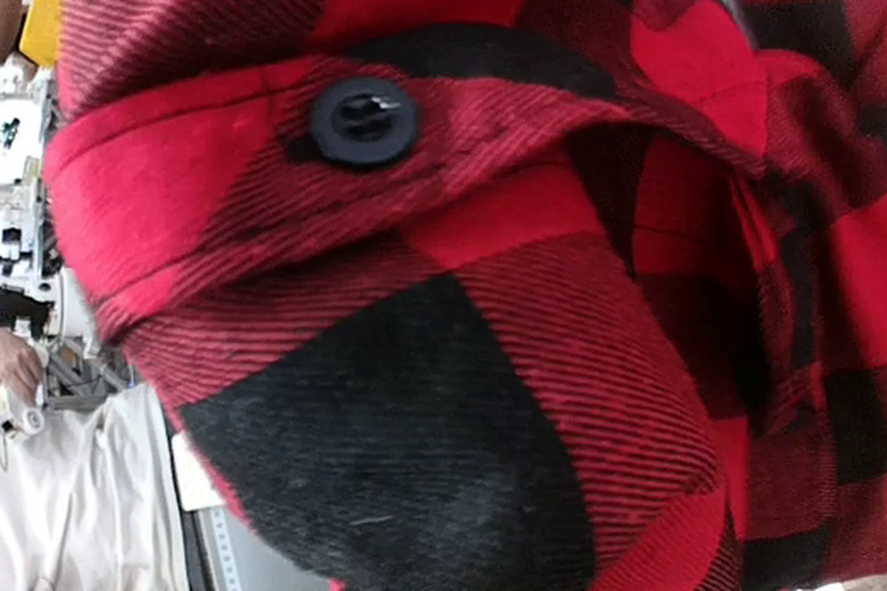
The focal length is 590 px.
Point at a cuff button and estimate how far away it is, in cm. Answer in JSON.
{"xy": [366, 120], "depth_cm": 6.2}
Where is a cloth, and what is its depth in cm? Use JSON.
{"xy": [452, 414], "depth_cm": 5.7}
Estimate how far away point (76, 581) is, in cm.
70.3
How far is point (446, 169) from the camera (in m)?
0.06
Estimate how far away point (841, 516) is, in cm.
13.2
